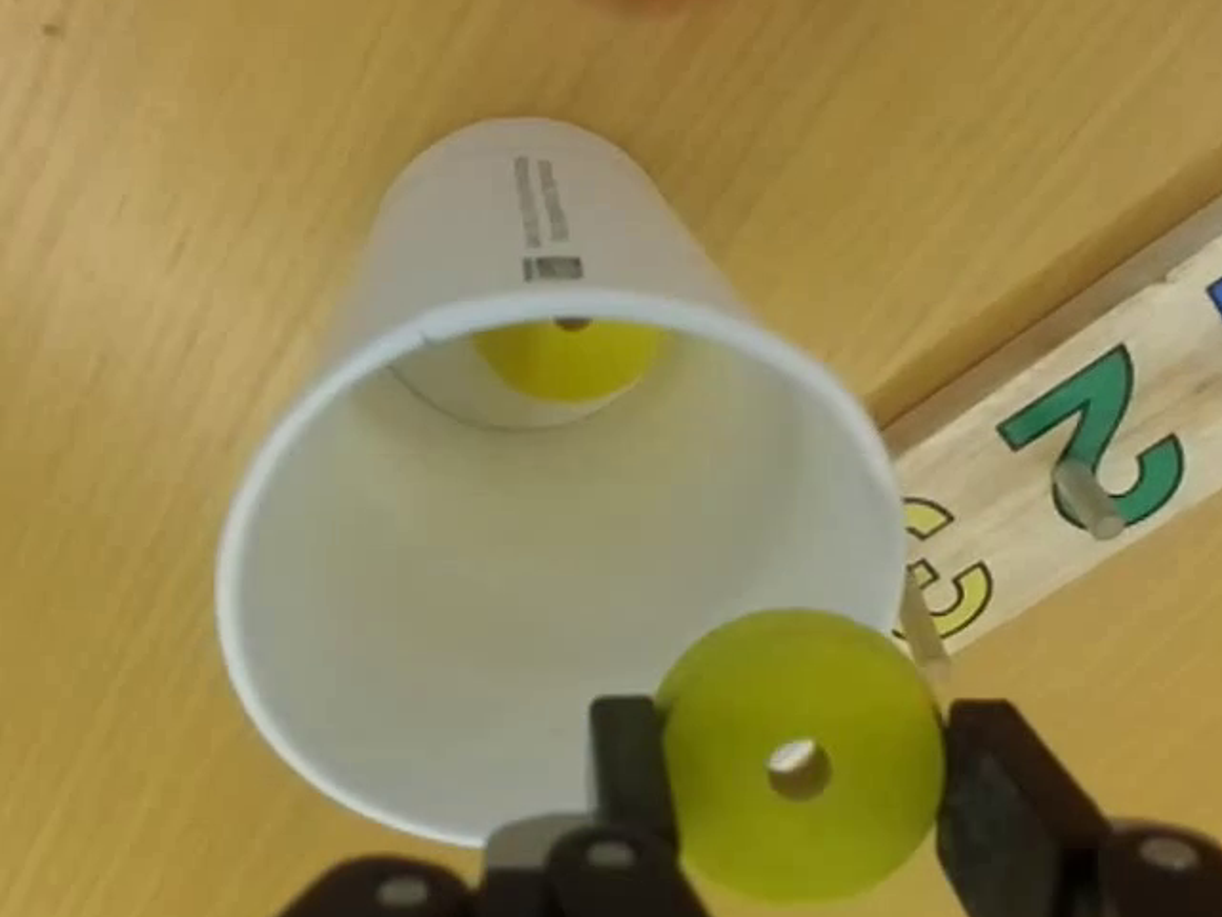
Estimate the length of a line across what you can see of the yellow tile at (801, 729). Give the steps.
Real size ~ 3.6 cm
Edges: (784, 610), (827, 902)
Size in pixels = sqrt((827 - 784)**2 + (902 - 610)**2) = 295 px
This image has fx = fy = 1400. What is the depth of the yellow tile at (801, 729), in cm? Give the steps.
Depth = focal length * real size / size in pixels = 1400 * 3.6 / 295 = 17.1 cm
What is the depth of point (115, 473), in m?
0.29
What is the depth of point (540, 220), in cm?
18.7
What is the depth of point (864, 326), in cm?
28.0
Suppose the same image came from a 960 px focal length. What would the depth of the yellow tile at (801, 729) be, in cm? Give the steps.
Depth = focal length * real size / size in pixels = 960 * 3.6 / 295 = 11.7 cm
